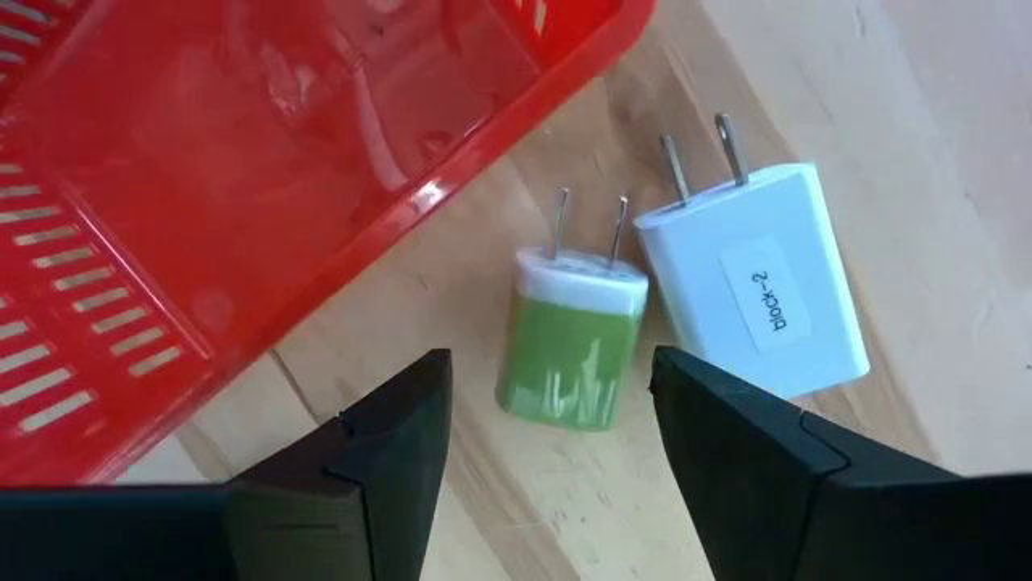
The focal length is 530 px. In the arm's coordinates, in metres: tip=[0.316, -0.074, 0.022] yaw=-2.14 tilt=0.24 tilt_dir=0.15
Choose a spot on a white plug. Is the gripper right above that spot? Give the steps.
White plug: pixel (758, 283)
Spot straight below the gripper: (569, 361)
Offset right in the image ≈ 0.040 m
Offset up in the image ≈ 0.019 m
Image right, in the arm's axes = (cos(yaw), sin(yaw)) = (cos(-2.14), sin(-2.14)) = (-0.539, -0.842)
Image up, in the arm's axes = (-sin(yaw), cos(yaw)) = (0.842, -0.539)
Move = offset right × image right + offset up × image up = 0.040 × (-0.539, -0.842) + 0.019 × (0.842, -0.539) = (-0.006, -0.044) m
Target = tip + move = (0.316, -0.074) + (-0.006, -0.044) = (0.310, -0.118) m
Length of the move = √((-0.006)² + (-0.044)²) = 0.044 m
Lined up (within 0.02 m)? 0.044 ≥ 0.02, so no
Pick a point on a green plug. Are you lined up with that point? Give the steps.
Green plug: pixel (568, 342)
Spot straight below the gripper: (569, 361)
Offset right in the image ≈ 0.000 m
Offset up in the image ≈ 0.004 m
Image right, in the arm's axes = (cos(yaw), sin(yaw)) = (cos(-2.14), sin(-2.14)) = (-0.539, -0.842)
Image up, in the arm's axes = (-sin(yaw), cos(yaw)) = (0.842, -0.539)
Move = offset right × image right + offset up × image up = 0.000 × (-0.539, -0.842) + 0.004 × (0.842, -0.539) = (0.003, -0.002) m
Target = tip + move = (0.316, -0.074) + (0.003, -0.002) = (0.319, -0.076) m
Length of the move = √(0.003² + (-0.002)²) = 0.004 m
Lined up (within 0.02 m)? 0.004 < 0.02, so yes
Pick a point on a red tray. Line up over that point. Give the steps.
Red tray: pixel (242, 210)
Spot straight below the gripper: (569, 361)
Offset right in the image ≈ -0.091 m
Offset up in the image ≈ 0.033 m
Image right, in the arm's axes = (cos(yaw), sin(yaw)) = (cos(-2.14), sin(-2.14)) = (-0.539, -0.842)
Image up, in the arm's axes = (-sin(yaw), cos(yaw)) = (0.842, -0.539)
Move = offset right × image right + offset up × image up = -0.091 × (-0.539, -0.842) + 0.033 × (0.842, -0.539) = (0.077, 0.059) m
Target = tip + move = (0.316, -0.074) + (0.077, 0.059) = (0.393, -0.015) m
Length of the move = √(0.077² + 0.059²) = 0.097 m
Already lined up (within 0.02 m)? 0.097 ≥ 0.02, so no
